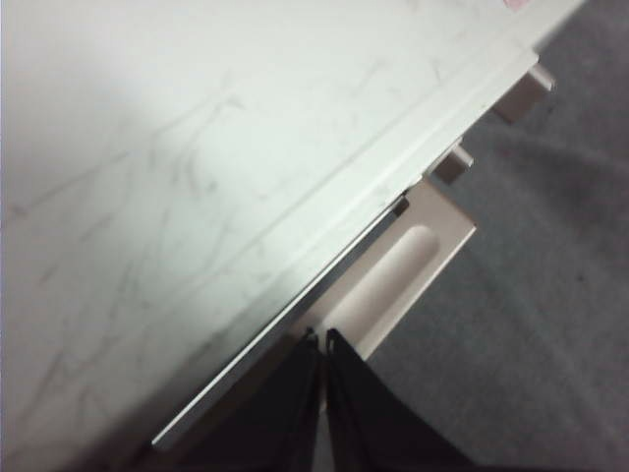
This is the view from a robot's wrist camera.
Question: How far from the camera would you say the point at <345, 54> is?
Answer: about 6.1 in

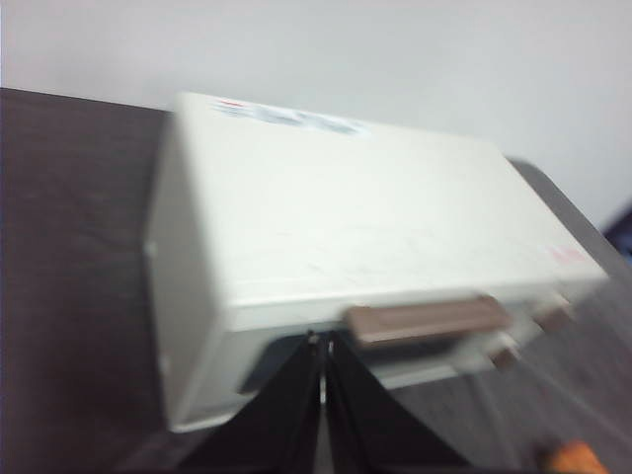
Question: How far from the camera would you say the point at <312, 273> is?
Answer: about 10.8 in

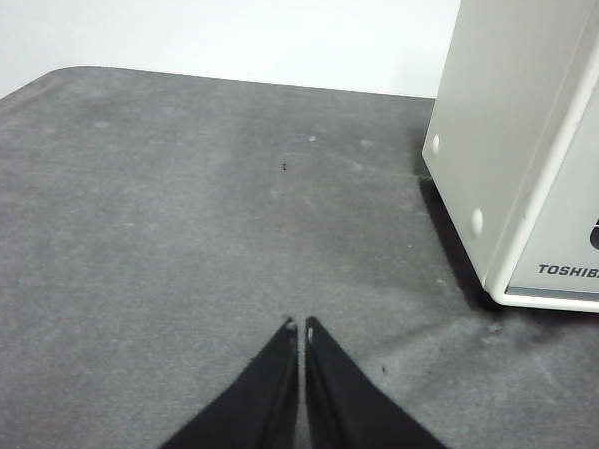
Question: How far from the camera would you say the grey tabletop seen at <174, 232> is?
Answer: about 13.8 in

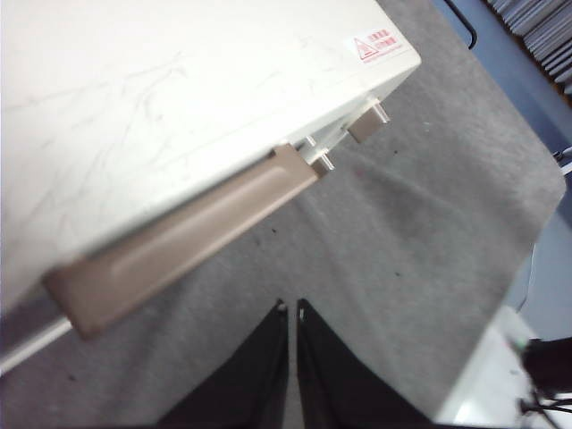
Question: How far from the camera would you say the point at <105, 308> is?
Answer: about 5.9 in

